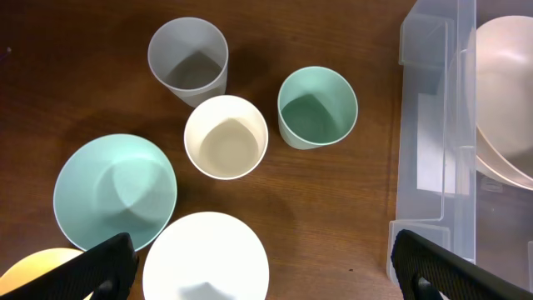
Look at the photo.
**Question:** Find the left/right offset of the mint green cup at <317, 99> relative to the tips of the gripper. Give it in cm.
**Answer:** right: 5.9

**Question:** Tool tip moves 40 cm along its heading. Still short of the mint green cup at <317, 99> afterwards? (yes/no)
**Answer:** No.

